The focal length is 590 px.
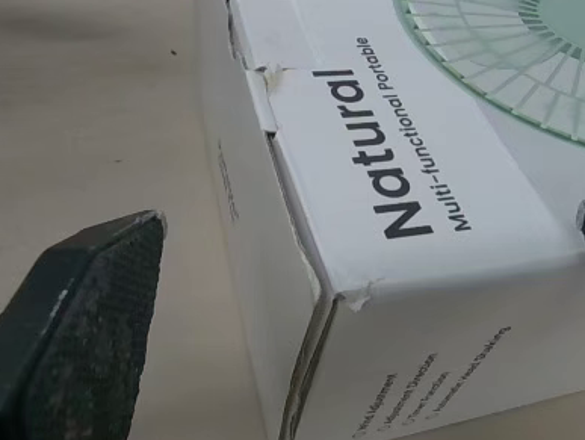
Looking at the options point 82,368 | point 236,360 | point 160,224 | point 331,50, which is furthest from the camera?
point 236,360

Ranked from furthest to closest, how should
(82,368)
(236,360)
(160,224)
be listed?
(236,360), (160,224), (82,368)

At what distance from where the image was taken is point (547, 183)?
11.1 cm

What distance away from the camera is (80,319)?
0.225 ft

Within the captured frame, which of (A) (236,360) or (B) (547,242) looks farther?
(A) (236,360)

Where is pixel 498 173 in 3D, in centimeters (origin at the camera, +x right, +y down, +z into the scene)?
(4.0, -0.9, 11.2)

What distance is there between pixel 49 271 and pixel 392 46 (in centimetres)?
9.3

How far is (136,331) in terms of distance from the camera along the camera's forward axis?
0.089m

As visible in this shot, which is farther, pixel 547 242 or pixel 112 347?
pixel 547 242

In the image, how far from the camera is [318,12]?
14.0cm

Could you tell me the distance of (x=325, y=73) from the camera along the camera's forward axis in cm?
12.6

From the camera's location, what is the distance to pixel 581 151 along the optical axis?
11.8 centimetres

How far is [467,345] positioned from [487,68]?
0.063 metres

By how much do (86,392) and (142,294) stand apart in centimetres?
2.3

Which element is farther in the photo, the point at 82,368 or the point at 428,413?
the point at 428,413

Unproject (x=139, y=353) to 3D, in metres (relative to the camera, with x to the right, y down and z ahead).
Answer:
(-0.022, 0.019, 0.090)

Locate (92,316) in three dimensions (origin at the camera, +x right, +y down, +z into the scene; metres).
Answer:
(-0.023, 0.011, 0.072)

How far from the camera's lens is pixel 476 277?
0.099m

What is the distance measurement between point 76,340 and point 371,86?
81 millimetres

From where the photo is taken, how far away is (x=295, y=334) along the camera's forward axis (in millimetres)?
108

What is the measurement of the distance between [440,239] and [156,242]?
0.155 feet

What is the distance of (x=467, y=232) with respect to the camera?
0.102m

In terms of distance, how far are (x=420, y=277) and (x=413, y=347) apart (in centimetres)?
2.2
